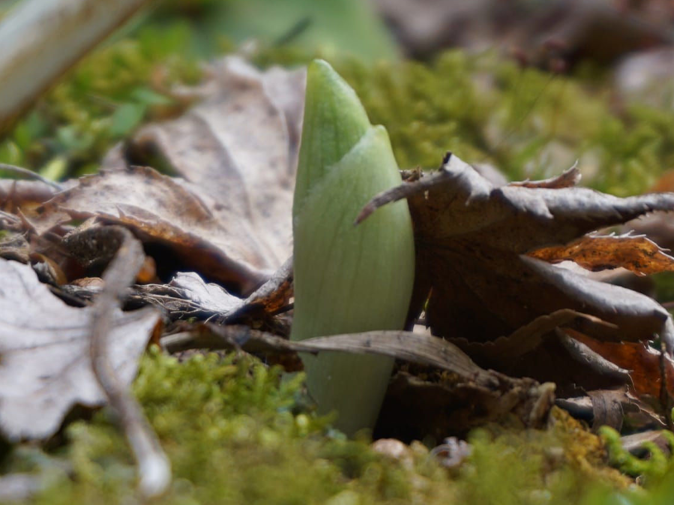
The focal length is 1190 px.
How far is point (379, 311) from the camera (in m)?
0.136
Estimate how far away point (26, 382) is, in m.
0.123
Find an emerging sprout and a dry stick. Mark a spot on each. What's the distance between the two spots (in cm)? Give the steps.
Emerging sprout: pixel (346, 250), depth ≈ 13.3 cm
Dry stick: pixel (109, 379), depth ≈ 11.7 cm
Difference in the image plane ≈ 2.7 cm
Depth difference = 13.3 - 11.7 = 1.6 cm
Distance = sqrt(difference in the image plane^2 + depth difference^2) = sqrt(2.7^2 + 1.6^2) = 3.1 cm
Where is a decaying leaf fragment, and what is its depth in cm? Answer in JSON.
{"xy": [532, 287], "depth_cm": 14.2}
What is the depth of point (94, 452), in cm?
11.4
